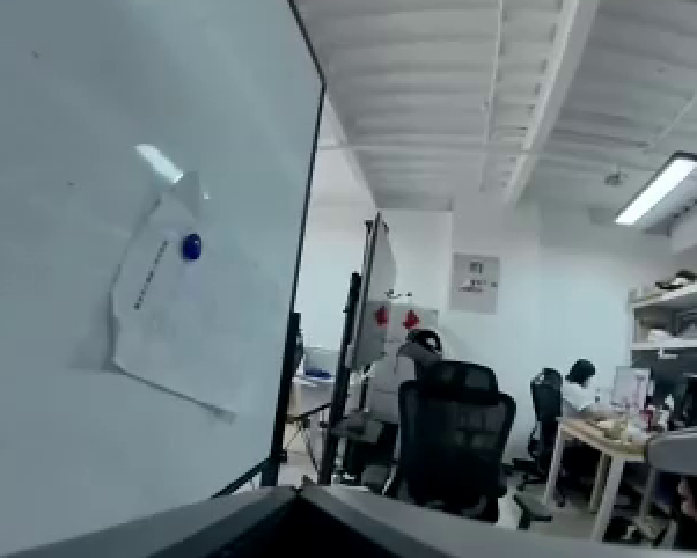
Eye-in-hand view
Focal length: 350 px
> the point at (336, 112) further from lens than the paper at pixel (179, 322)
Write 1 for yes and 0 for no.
1
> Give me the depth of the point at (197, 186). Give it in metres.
0.387 m
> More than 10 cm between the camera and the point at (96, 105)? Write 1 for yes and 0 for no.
1
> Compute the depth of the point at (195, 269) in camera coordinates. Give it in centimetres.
39.3 cm
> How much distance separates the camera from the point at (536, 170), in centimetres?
289.0 cm
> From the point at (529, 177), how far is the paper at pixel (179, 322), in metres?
3.155 m
